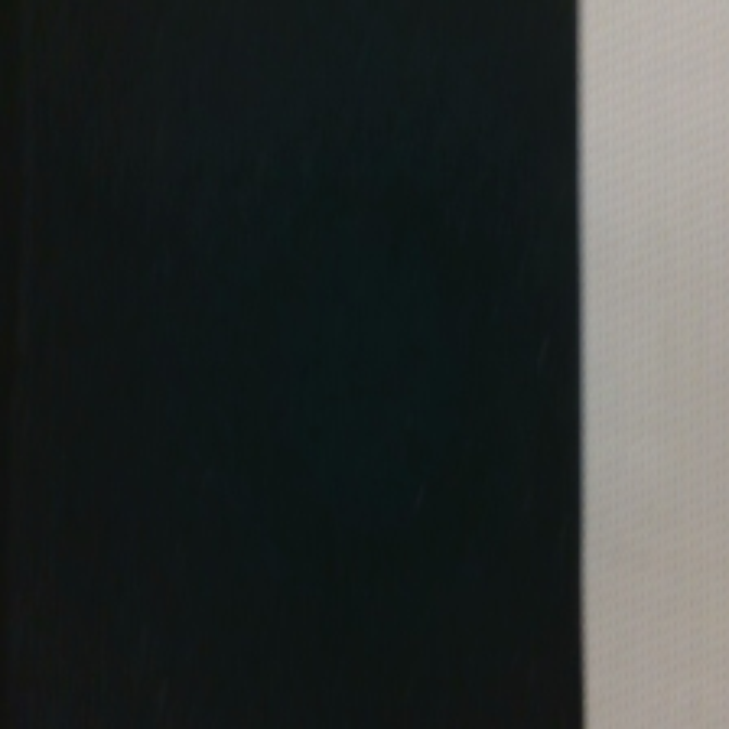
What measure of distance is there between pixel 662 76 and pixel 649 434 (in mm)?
63

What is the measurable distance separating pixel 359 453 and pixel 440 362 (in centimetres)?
2.7

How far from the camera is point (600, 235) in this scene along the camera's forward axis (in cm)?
21.1

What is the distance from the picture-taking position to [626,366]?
21.2 cm

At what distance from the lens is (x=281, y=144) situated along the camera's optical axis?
21.1 cm

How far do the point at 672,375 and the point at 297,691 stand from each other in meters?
0.113

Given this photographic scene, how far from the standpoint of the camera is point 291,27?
211 mm

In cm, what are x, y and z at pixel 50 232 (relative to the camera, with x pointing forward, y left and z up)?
(21.1, 8.5, 2.3)

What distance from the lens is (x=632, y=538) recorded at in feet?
0.694

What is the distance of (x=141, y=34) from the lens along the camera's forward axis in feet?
0.692

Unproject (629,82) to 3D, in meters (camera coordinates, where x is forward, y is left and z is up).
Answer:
(0.211, -0.066, 0.049)

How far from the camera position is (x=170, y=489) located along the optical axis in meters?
0.212

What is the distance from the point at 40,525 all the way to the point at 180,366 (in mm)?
46

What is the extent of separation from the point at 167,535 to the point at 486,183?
104 millimetres

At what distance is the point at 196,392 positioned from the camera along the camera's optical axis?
0.212 metres

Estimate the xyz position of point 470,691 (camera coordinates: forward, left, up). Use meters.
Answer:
(0.212, -0.025, -0.057)

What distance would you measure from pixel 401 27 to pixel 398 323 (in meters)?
0.052

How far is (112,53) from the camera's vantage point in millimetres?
211
